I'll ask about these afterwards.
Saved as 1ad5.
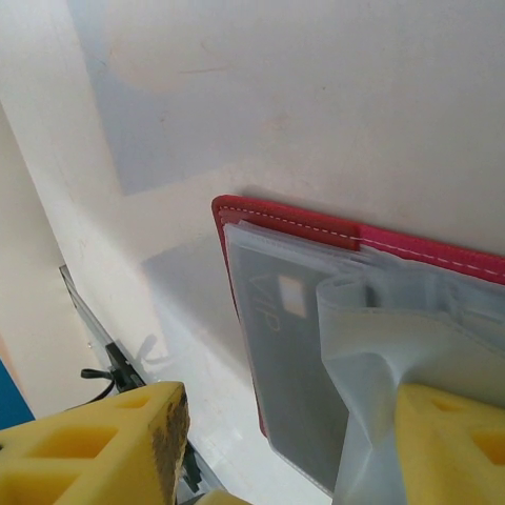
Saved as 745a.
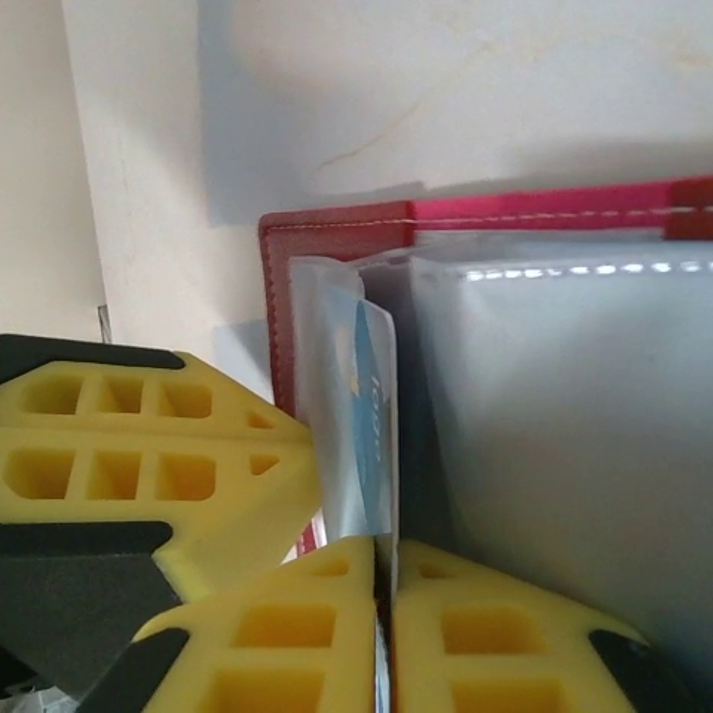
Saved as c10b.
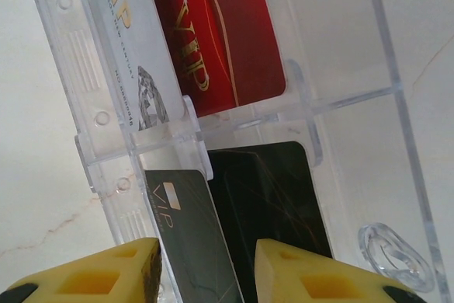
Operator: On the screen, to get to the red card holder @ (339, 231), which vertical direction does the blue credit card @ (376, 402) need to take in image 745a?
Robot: up
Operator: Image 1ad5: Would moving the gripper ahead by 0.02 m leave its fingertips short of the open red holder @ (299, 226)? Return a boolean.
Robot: True
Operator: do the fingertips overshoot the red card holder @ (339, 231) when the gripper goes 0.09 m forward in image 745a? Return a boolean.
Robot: True
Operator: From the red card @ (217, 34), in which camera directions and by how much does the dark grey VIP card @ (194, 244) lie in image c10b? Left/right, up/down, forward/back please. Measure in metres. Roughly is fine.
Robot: left by 0.01 / down by 0.06 / forward by 0.01
